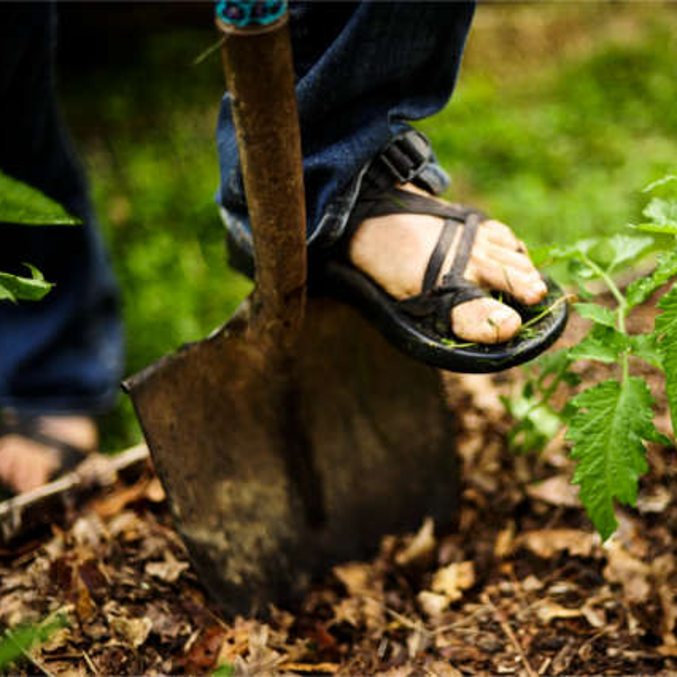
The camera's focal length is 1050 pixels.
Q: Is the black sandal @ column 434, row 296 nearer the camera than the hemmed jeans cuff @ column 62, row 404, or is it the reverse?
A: The black sandal
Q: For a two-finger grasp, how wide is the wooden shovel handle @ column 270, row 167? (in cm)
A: 3.6 centimetres
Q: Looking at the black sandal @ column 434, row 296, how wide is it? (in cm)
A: 11.0 centimetres
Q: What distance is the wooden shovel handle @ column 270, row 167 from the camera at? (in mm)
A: 663 millimetres
